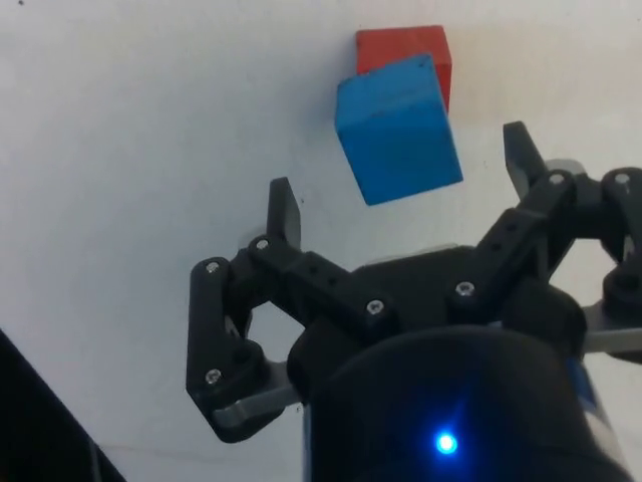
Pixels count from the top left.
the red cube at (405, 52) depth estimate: 13 inches
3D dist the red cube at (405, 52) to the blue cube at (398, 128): 3 inches
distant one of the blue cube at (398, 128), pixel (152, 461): Pixel (152, 461)
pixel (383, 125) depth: 11 inches
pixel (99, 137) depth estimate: 16 inches
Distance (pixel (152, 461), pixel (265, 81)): 18 inches
